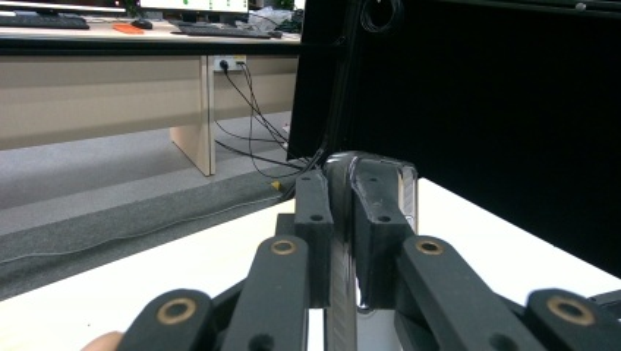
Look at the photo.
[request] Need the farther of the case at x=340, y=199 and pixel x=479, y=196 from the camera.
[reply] pixel x=479, y=196
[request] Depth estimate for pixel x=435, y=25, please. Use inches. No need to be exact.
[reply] 43 in
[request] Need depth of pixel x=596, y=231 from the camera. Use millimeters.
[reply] 885 mm
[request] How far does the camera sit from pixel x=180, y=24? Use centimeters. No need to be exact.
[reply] 162 cm
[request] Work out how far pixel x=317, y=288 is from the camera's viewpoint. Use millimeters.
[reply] 82 mm
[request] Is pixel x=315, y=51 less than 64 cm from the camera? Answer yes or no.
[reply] no
